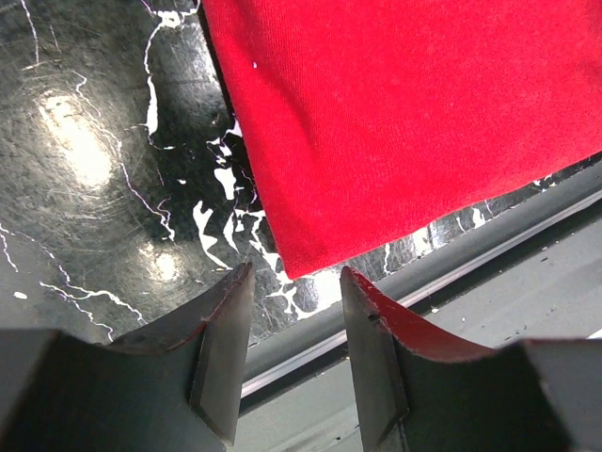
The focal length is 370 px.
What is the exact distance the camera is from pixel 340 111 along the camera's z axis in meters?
0.135

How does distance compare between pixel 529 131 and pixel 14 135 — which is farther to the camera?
pixel 529 131

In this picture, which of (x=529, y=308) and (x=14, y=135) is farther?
(x=529, y=308)

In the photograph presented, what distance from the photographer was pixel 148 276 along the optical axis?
158 millimetres

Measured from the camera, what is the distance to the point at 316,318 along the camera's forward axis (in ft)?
0.695

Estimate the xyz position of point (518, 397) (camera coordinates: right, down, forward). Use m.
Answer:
(0.022, 0.017, 0.037)

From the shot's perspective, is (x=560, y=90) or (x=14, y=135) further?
(x=560, y=90)

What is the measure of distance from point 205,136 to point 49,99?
2.04 inches

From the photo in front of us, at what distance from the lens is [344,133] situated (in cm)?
13.9

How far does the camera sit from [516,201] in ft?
0.694

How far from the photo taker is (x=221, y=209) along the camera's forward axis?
15.6 centimetres

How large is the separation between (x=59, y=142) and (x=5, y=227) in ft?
0.126

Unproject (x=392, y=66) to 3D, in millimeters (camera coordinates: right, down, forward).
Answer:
(33, -60, 135)

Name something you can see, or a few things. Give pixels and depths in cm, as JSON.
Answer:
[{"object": "red t-shirt", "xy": [395, 123], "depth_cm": 14.4}]

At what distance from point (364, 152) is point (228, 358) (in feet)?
0.297

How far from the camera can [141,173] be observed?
140 mm

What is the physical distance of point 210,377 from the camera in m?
0.083

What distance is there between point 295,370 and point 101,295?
0.119 meters
